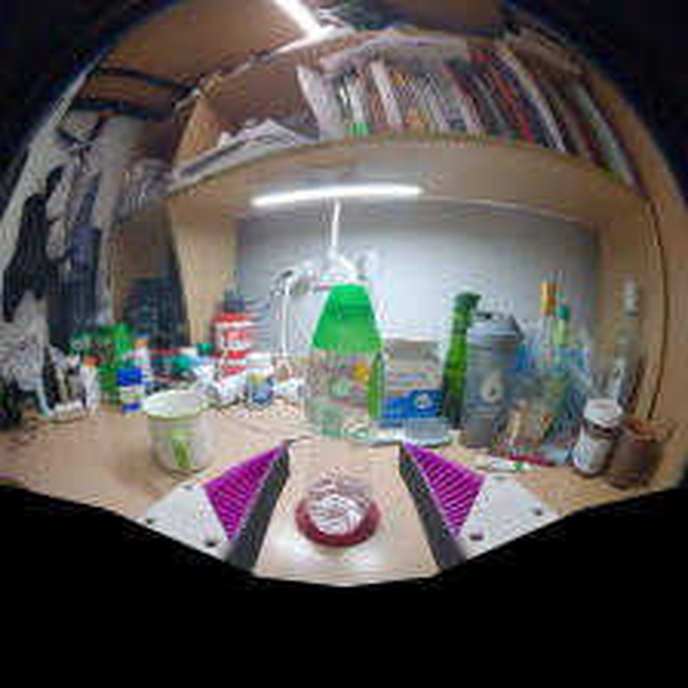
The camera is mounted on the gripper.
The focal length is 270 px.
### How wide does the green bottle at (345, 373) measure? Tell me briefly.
The green bottle at (345, 373): about 54 millimeters.

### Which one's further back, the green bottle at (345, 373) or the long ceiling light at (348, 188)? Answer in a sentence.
The long ceiling light sits farther back.

